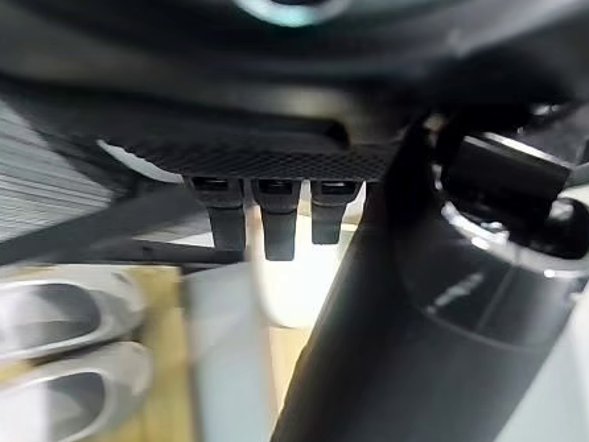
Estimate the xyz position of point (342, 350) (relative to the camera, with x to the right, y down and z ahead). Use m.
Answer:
(0.008, 0.021, 0.061)

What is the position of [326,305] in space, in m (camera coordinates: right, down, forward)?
(0.006, 0.015, 0.069)

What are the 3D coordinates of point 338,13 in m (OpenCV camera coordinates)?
(0.005, -0.023, 0.046)

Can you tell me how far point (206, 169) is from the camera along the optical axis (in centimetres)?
8.6

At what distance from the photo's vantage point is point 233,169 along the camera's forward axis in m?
0.085

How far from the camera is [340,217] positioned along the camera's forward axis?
0.146 meters

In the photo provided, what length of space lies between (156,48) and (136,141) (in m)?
0.021

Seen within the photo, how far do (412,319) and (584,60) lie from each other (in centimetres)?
3.9

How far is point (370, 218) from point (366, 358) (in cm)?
2.1

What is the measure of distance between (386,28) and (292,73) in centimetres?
1.2

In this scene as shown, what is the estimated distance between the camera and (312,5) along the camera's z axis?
4.6 centimetres

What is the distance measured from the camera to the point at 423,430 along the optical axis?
0.189 ft

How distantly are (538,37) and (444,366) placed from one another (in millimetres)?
42

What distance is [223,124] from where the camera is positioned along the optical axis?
0.059m

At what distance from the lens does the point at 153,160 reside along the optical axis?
3.27 inches

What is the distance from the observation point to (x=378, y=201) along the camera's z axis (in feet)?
0.199

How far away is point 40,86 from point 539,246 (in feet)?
0.231

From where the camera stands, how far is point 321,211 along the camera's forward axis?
0.477 ft
